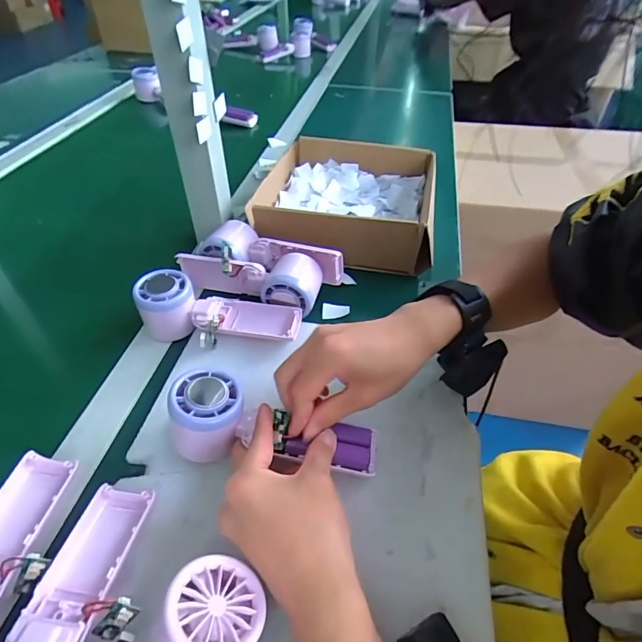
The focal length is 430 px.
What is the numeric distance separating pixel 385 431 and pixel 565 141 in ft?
3.12

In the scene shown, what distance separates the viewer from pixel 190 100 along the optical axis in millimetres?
430

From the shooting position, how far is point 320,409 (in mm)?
323

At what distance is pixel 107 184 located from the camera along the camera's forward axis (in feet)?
3.61

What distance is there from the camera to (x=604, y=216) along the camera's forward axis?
342mm

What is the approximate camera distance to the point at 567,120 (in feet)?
4.31

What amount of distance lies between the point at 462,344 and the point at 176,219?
39.29 inches

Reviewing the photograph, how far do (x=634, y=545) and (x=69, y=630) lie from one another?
0.32 m

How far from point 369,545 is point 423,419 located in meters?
0.12

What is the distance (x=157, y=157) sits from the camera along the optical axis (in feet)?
3.46

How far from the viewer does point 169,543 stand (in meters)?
0.30

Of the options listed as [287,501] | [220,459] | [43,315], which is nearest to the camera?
[287,501]

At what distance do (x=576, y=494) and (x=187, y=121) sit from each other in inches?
21.47

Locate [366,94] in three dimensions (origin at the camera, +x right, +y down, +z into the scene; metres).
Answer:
(0.106, -0.534, 1.022)

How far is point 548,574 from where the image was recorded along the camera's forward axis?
14.74 inches

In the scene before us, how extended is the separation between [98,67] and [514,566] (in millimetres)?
1387

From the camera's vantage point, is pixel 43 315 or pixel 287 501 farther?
pixel 43 315

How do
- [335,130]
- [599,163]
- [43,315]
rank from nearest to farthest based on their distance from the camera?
[43,315] < [599,163] < [335,130]

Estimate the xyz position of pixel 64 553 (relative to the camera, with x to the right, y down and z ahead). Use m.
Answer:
(-0.170, 0.154, 0.288)

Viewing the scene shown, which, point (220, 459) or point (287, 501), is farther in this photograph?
point (220, 459)

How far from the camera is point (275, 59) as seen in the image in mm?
1210

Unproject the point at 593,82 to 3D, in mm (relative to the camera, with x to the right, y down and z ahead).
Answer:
(877, -767, 1398)

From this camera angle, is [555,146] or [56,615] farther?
[555,146]
